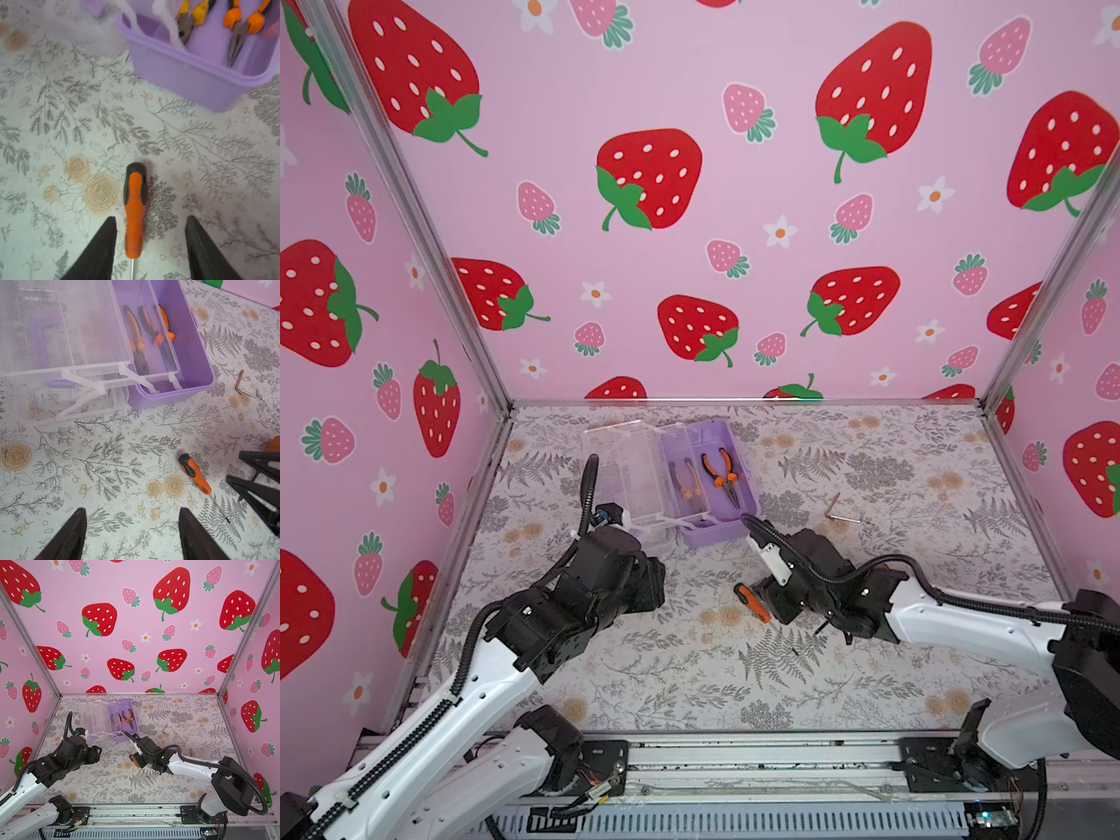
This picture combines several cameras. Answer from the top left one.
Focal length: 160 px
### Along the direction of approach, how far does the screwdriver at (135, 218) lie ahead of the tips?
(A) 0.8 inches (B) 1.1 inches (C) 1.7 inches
C

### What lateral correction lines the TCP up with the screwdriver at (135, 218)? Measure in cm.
1.4 centimetres left

